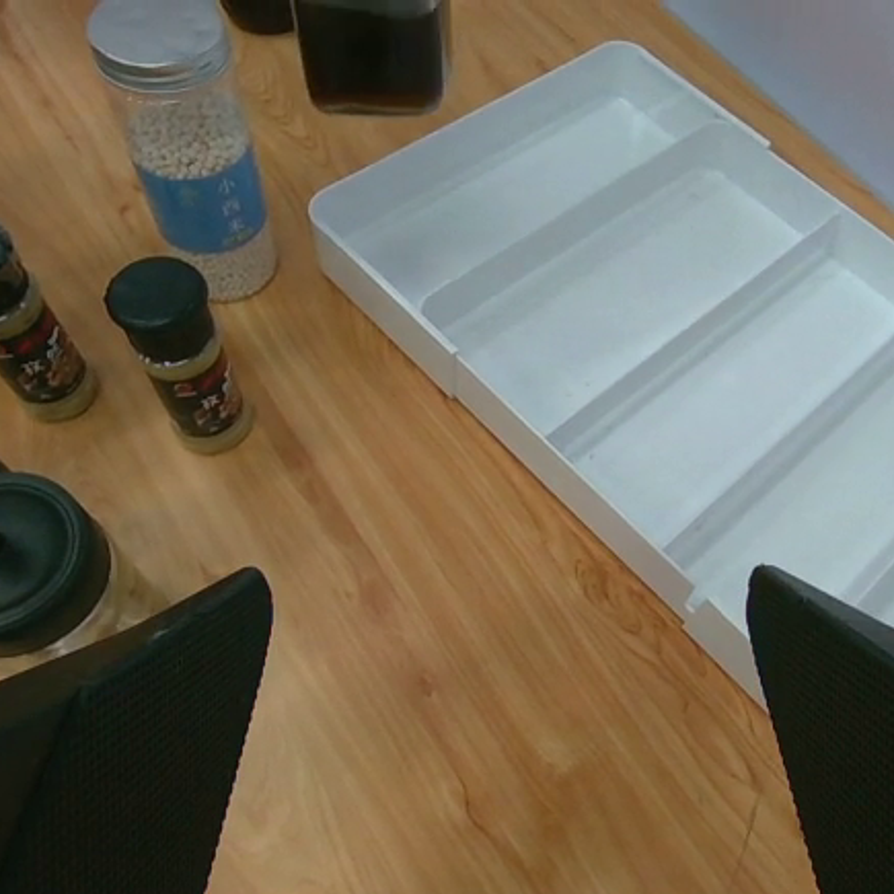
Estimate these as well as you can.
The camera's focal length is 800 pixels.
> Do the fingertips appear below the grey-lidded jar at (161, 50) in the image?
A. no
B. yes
B
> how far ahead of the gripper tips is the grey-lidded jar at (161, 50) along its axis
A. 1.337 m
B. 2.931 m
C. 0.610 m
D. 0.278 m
D
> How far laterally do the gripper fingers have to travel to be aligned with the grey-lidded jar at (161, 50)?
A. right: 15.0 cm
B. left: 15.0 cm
B
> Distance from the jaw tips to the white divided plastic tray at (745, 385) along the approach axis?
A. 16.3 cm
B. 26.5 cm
B
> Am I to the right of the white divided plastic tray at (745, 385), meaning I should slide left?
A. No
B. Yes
A
